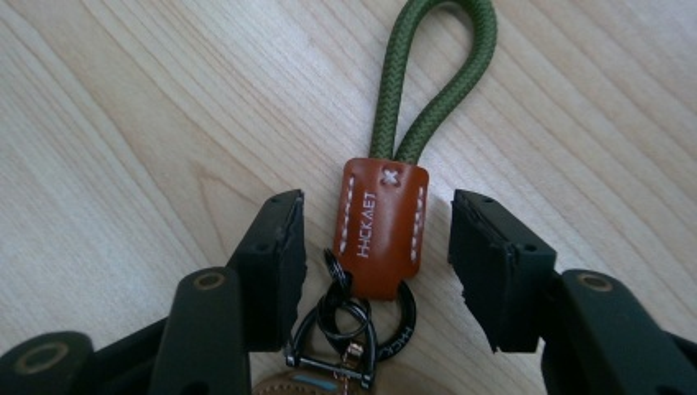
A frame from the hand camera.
what is distance of the keychain at pixel 383,223 to the camera -> 100 mm
Compute the depth of the surface at 316,315 in camera coordinates. -> 106 mm
Tell me the distance from the viewpoint to the surface at 58,181. -> 112 mm
What's the camera depth reading for the surface at 498,178? -> 114 mm
Estimate the real-world distance between the surface at 459,234 and the keychain at pixel 383,223. -> 22 mm
